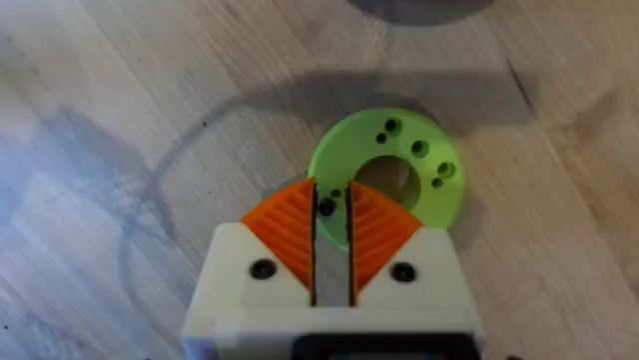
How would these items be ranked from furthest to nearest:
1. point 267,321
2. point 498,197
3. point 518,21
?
1. point 498,197
2. point 518,21
3. point 267,321

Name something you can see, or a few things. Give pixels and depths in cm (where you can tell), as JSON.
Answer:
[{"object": "small dark screw", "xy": [326, 208], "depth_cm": 19.6}, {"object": "lime green ring disc", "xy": [400, 150]}]

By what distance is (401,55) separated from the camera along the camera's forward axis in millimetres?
205

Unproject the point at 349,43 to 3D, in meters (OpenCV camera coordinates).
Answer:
(0.015, -0.073, 0.204)

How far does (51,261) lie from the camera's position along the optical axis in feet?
0.775

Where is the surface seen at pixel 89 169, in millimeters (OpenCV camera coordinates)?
(-143, -3, 222)

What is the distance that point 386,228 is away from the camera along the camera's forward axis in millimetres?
166

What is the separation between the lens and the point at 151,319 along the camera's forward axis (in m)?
0.245

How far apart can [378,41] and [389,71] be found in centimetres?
1.7

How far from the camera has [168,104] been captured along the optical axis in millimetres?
213

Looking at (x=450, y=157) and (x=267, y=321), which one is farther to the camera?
(x=450, y=157)

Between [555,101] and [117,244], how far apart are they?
11.01 inches

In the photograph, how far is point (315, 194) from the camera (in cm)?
18.7

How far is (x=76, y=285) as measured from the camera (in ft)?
0.786

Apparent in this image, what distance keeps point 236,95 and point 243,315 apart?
133 mm

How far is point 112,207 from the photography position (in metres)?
0.228

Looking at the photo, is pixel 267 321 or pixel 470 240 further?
pixel 470 240

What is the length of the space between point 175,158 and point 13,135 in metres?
0.097
